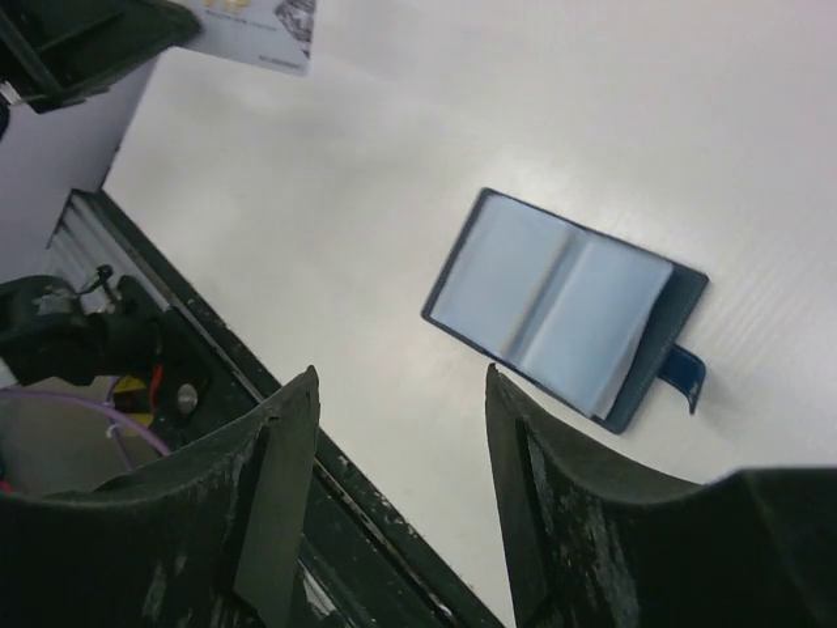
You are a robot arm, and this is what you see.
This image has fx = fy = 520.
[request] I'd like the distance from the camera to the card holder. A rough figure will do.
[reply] ~314 mm
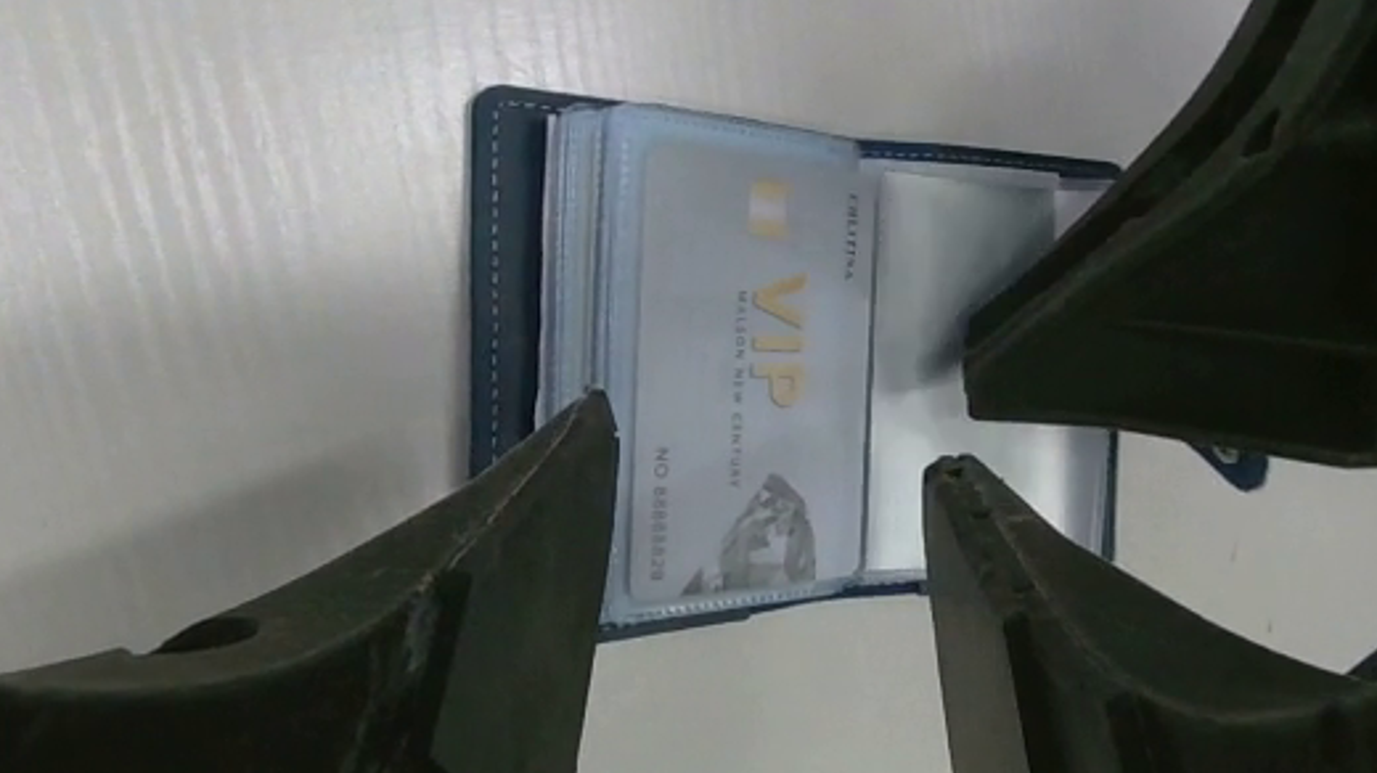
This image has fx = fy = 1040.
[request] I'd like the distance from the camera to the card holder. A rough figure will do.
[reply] ~187 mm
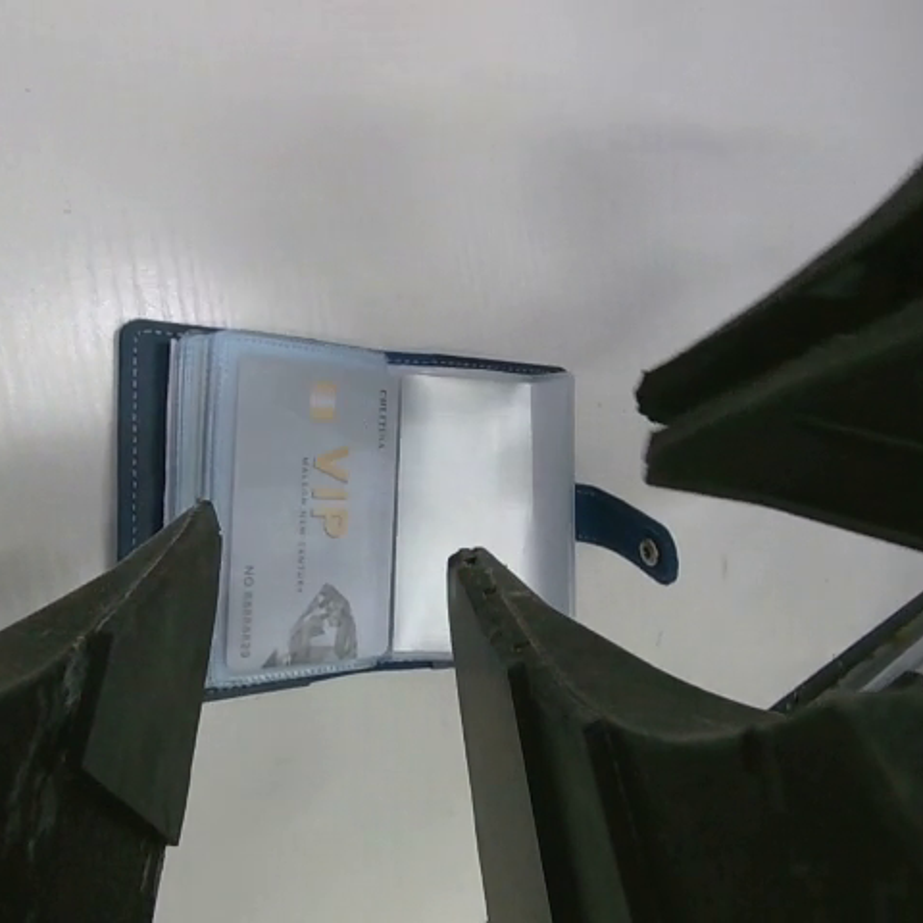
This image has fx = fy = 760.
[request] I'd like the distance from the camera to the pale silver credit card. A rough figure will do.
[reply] ~213 mm
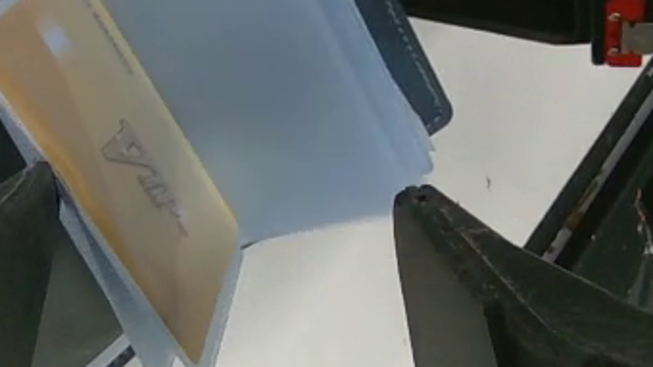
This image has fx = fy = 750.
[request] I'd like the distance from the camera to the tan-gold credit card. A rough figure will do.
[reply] ~148 mm
